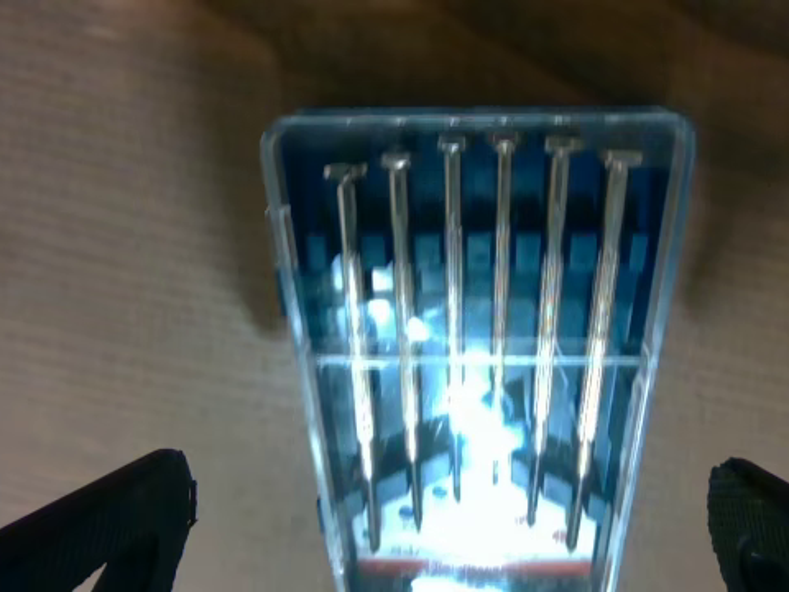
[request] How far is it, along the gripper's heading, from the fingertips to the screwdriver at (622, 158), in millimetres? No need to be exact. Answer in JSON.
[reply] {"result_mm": 21}
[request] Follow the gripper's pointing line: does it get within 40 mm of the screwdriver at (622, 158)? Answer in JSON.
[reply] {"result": false}
